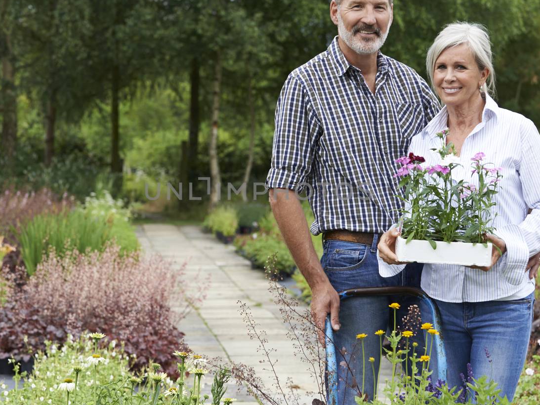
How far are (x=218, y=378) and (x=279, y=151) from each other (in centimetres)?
78

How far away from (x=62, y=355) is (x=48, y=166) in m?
13.8

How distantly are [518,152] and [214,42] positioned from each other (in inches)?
544

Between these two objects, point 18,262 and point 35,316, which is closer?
point 35,316

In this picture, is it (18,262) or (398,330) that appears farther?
(18,262)

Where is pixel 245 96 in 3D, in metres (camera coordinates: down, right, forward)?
(-2.63, -0.61, 19.61)

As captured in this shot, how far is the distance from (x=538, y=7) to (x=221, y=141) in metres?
8.54

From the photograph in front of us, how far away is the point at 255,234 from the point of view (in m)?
10.9

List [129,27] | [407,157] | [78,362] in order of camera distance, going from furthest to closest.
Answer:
[129,27] > [78,362] > [407,157]

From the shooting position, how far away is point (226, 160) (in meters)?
19.7

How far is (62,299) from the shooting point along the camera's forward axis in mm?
4644

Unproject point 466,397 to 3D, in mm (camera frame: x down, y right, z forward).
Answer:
(533, 535, 2181)

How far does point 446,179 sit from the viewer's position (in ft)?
6.81

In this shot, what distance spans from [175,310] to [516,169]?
16.1 feet

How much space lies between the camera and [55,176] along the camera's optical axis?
1486 centimetres

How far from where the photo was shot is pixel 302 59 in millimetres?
17555

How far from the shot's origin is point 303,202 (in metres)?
12.6

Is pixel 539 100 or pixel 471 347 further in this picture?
pixel 539 100

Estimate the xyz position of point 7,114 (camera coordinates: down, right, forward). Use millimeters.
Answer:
(-1667, -4998, 14947)

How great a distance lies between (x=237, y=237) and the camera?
11.9m

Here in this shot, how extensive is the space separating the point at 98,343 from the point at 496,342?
2383mm

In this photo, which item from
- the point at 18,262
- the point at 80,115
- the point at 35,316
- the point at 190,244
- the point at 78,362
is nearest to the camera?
the point at 78,362

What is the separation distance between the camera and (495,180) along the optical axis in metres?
2.07
